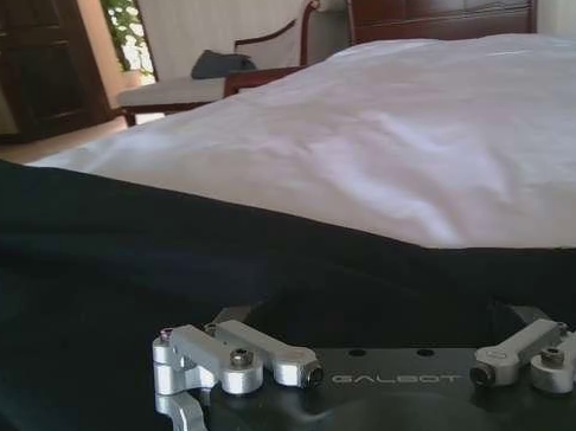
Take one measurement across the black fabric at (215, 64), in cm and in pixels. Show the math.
Actual span ~ 46.4 cm
Opposite edges: (194, 64), (254, 64)
Span in pixels = 254 - 194 = 60 px
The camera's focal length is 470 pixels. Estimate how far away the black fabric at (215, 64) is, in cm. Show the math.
Depth = focal length * actual span / span in pixels = 470 * 46.4 / 60 = 363.5 cm
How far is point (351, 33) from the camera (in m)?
3.03
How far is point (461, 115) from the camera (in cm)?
49.2
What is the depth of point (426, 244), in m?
0.29
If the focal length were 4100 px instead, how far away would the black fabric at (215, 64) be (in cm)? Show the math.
Depth = focal length * actual span / span in pixels = 4100 * 46.4 / 60 = 3170.7 cm
